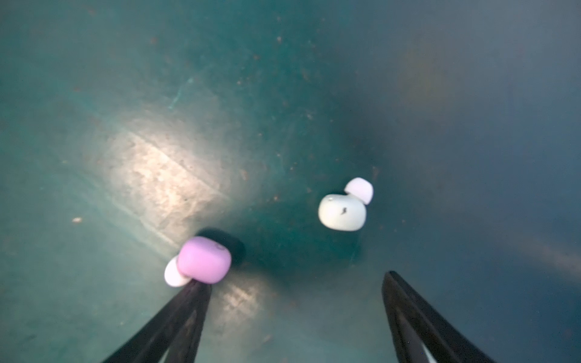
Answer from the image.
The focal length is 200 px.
Q1. In which direction, leftward or rightward from the camera, would a sideways sweep of the blurred pink earbud @ <204, 264> bring it into contact with the white earbud @ <343, 213>?
Options: leftward | rightward
A1. rightward

Q2. Would denying that the blurred pink earbud @ <204, 264> is to the left of the white earbud @ <343, 213> be a mistake?
Options: yes | no
A2. yes

